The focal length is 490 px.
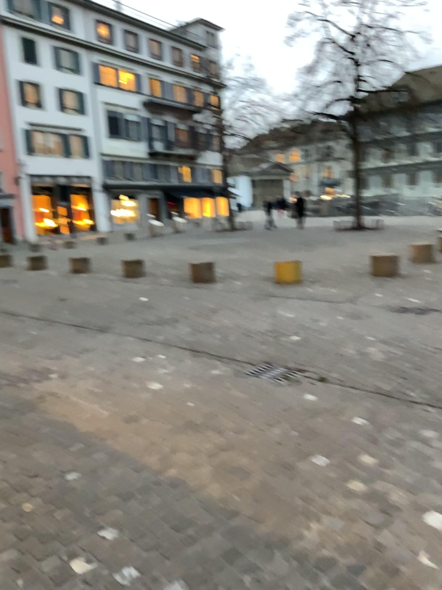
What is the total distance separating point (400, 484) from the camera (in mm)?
2500

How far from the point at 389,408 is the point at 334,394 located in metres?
0.46

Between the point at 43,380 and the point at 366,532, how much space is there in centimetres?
323

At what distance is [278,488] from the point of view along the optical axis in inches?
99.3

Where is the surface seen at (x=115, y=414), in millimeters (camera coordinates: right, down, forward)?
(-767, 922, 3600)

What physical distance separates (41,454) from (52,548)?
3.19 ft

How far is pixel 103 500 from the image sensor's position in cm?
248

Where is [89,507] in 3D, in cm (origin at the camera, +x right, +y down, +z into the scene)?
(-64, 107, 242)

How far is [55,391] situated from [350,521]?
9.06ft

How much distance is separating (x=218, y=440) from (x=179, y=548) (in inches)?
41.9

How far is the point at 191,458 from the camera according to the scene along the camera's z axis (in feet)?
9.49

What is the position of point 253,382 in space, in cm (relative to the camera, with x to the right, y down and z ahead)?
(28, 80, 420)

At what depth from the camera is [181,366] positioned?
4742 millimetres

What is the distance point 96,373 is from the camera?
4613mm

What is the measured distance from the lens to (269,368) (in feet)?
14.9

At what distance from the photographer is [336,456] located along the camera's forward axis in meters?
2.83

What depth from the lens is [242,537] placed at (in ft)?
7.04
